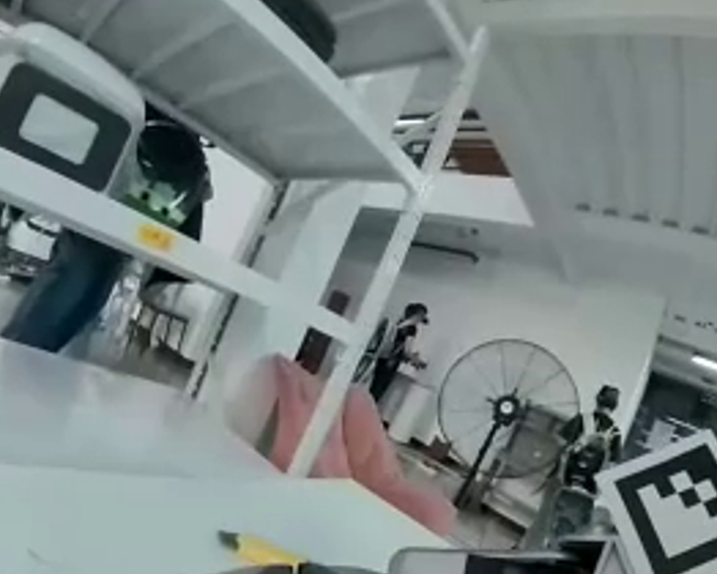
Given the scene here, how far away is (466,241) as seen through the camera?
536.7 cm

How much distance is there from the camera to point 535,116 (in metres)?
2.868

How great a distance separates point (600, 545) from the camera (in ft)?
0.499

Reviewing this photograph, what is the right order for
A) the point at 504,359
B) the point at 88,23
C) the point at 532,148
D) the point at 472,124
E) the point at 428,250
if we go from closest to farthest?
1. the point at 88,23
2. the point at 504,359
3. the point at 532,148
4. the point at 472,124
5. the point at 428,250

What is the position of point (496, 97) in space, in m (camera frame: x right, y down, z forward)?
(0.861, -1.184, 2.515)

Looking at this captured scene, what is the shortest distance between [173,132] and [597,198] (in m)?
3.401

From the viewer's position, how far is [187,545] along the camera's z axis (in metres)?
0.282

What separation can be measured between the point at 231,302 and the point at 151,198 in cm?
53.1

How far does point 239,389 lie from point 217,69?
103.3cm

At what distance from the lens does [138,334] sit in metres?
3.769

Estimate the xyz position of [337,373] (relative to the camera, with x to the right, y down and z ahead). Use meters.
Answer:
(-0.051, 0.224, 1.067)

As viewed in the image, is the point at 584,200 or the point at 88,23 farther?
the point at 584,200

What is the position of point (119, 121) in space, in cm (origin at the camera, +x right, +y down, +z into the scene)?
(-42.8, -32.3, 68.3)

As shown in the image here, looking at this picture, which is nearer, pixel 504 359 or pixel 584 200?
pixel 504 359

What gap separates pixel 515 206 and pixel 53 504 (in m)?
4.437

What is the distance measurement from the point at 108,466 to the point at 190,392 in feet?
2.750

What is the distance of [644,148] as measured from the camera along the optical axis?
102.52 inches

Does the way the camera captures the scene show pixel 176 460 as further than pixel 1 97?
Yes

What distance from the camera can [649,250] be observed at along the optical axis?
137.06 inches

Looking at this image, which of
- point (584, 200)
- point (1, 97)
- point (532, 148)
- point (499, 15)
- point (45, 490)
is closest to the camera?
point (45, 490)

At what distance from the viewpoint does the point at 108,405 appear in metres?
0.927

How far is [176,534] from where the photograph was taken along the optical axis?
0.951ft

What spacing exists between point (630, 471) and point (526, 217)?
4255mm
